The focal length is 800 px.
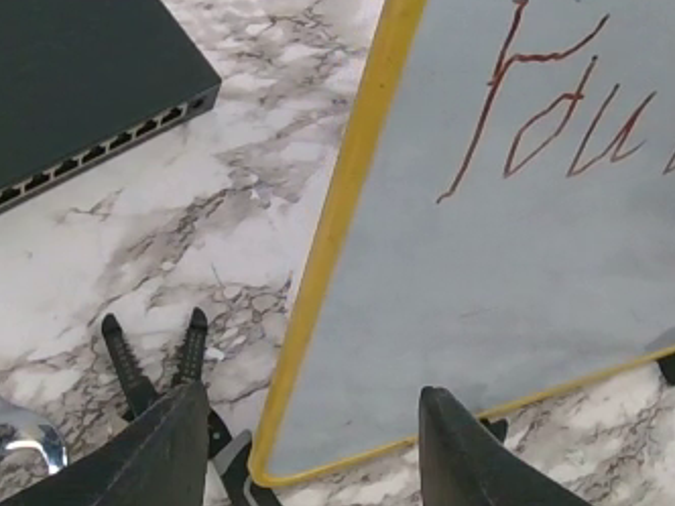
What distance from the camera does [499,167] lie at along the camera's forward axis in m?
0.215

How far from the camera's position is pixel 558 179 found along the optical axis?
234 mm

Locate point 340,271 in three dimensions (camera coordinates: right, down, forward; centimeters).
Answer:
(0.1, 0.5, 22.1)

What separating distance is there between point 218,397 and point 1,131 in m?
0.149

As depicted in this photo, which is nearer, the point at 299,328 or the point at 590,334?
the point at 299,328

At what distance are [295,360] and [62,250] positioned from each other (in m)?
0.159

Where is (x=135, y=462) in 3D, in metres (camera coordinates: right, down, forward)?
(-0.027, 0.028, 0.104)

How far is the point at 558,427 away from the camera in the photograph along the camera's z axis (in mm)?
408

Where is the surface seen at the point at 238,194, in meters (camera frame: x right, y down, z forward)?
(-0.049, -0.029, 0.400)

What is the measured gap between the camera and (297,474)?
12.91 inches

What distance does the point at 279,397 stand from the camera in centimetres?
26.6

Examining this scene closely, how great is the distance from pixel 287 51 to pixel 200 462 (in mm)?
338

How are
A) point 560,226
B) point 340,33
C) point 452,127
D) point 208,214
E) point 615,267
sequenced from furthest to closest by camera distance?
point 340,33 > point 208,214 > point 615,267 > point 560,226 > point 452,127

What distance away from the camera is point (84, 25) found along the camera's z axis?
38.3 centimetres

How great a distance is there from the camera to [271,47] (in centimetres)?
44.3

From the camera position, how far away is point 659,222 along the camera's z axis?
0.289 metres

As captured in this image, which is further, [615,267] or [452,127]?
[615,267]

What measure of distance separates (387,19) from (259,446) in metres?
0.182

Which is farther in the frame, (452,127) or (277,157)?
(277,157)

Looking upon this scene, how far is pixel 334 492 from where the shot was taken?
35.6 cm

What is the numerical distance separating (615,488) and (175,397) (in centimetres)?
33.2

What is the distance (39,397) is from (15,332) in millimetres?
30

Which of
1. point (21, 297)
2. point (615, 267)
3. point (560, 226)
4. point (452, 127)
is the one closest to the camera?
point (452, 127)
